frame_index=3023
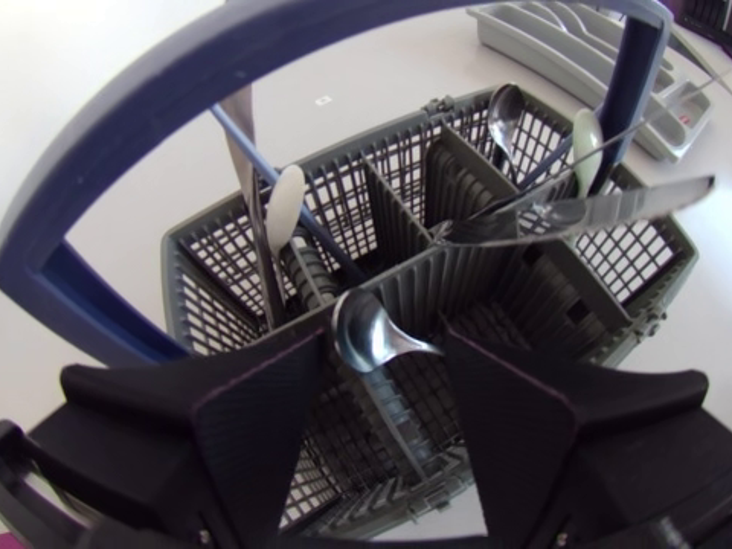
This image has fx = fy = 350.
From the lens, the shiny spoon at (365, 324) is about 10.6 cm away.
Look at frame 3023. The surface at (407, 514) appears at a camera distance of 8.9 cm.
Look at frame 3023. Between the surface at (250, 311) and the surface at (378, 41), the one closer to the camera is the surface at (250, 311).
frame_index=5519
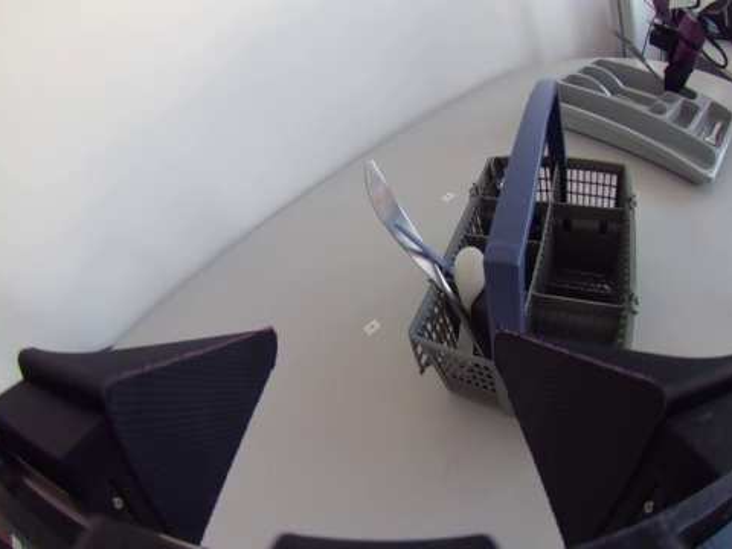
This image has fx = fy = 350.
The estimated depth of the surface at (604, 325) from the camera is 20.3 cm.
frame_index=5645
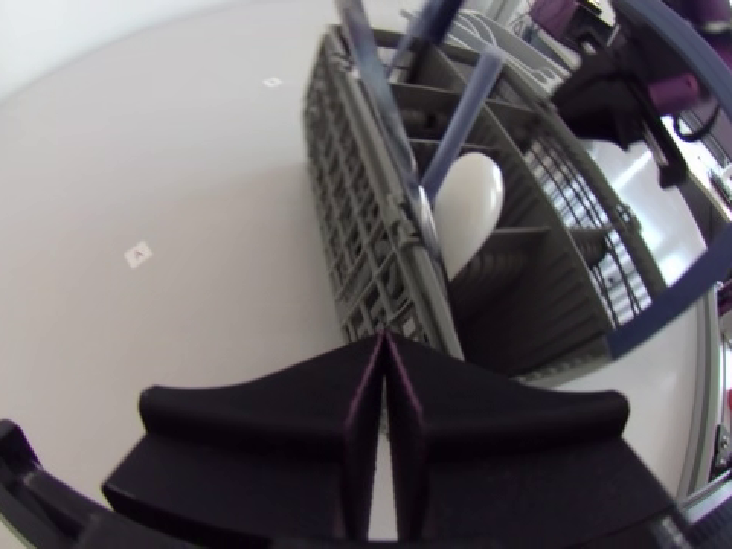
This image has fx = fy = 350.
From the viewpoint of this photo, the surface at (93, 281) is 17.6 cm away.
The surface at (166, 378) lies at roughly 16.6 cm from the camera.
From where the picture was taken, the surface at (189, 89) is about 28.6 cm away.
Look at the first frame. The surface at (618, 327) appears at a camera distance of 11.6 cm.
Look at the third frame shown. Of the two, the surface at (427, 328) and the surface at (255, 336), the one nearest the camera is the surface at (427, 328).
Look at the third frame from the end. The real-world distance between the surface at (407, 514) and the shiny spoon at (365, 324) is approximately 6.4 cm.
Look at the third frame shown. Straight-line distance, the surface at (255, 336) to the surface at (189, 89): 27.0 cm.
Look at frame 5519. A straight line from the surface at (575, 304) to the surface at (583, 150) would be 38.4 cm long.
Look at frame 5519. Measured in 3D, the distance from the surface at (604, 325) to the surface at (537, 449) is 17.8 cm.
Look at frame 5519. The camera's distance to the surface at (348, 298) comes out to 45.4 cm.
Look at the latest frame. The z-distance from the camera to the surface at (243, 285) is 20.7 cm.
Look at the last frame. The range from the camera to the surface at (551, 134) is 20.2 cm.
